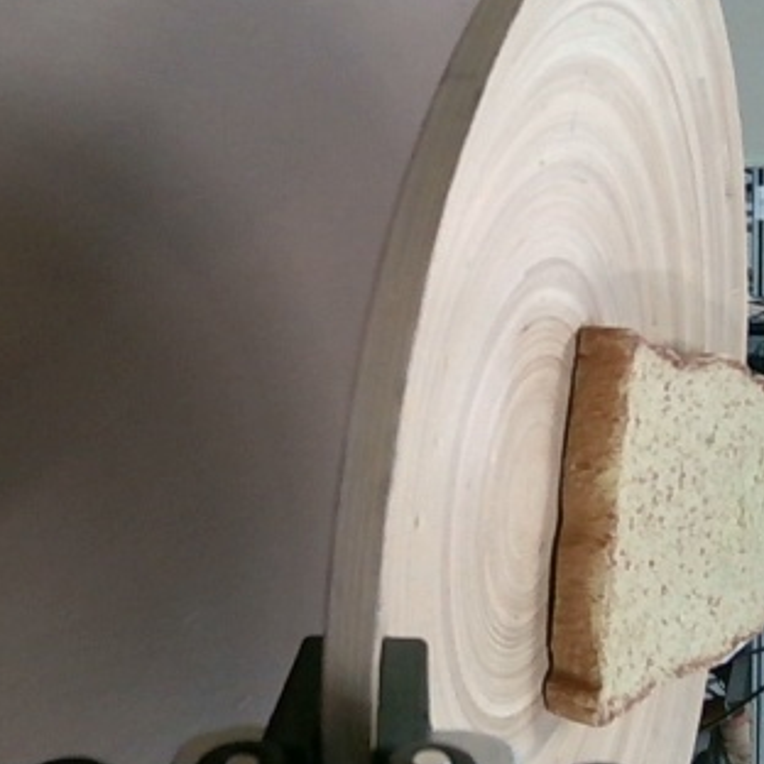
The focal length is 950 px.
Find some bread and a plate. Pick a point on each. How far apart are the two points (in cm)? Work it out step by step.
Bread: at (669, 520), depth: about 30.5 cm
Plate: at (510, 339), depth: about 23.6 cm
Gap across the image: about 8.0 cm
Depth gap = 30.5 - 23.6 = 6.9 cm
Distance = sqrt(gap across the image^2 + depth gap^2) = sqrt(8.0^2 + 6.9^2) = 10.6 cm
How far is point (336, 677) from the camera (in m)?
0.129
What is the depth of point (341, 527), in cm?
13.2
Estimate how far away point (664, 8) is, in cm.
25.1
